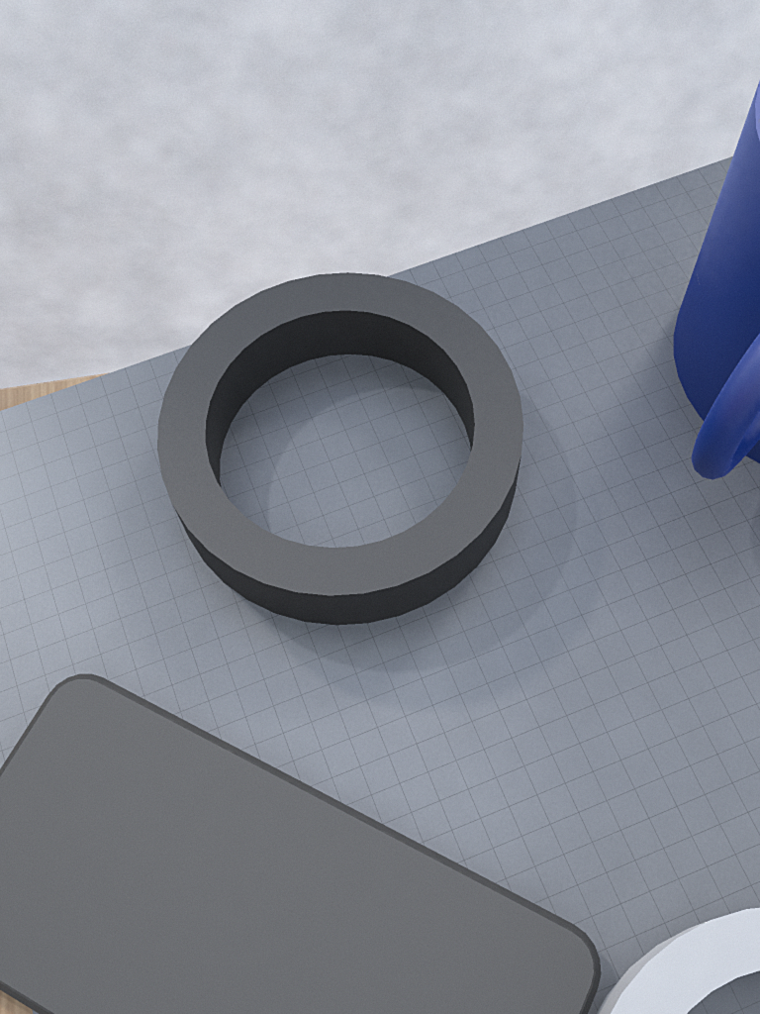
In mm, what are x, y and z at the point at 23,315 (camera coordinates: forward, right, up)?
(820, -261, 140)

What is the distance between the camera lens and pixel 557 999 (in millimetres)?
266

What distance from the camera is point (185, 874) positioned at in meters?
0.28

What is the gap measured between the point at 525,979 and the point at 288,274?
2.070ft

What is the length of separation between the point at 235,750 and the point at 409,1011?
3.04 inches

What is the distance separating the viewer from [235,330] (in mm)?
330

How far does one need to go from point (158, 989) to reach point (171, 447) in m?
0.14

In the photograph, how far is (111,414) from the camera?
1.141ft

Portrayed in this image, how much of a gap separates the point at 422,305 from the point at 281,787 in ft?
0.47

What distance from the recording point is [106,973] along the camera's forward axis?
27.2 cm

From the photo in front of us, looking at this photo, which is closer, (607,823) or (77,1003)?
(77,1003)

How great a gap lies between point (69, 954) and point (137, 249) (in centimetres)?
58.2

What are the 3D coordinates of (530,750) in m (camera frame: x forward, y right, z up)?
(0.299, 0.040, -0.065)

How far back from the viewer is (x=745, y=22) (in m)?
0.67

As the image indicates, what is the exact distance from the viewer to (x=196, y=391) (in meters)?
0.32

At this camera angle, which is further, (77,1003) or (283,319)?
(283,319)

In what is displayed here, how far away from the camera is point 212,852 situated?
0.930 ft

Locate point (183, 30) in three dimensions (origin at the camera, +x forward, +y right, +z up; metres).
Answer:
(0.615, -0.108, 0.261)

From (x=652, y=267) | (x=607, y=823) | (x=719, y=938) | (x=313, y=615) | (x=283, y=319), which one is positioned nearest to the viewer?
(x=719, y=938)

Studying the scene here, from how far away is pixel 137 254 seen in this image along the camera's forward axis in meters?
0.78

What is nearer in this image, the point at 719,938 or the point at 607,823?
the point at 719,938

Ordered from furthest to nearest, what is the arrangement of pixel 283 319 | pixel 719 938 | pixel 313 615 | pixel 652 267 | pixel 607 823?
pixel 652 267 → pixel 283 319 → pixel 313 615 → pixel 607 823 → pixel 719 938

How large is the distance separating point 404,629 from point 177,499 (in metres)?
0.07
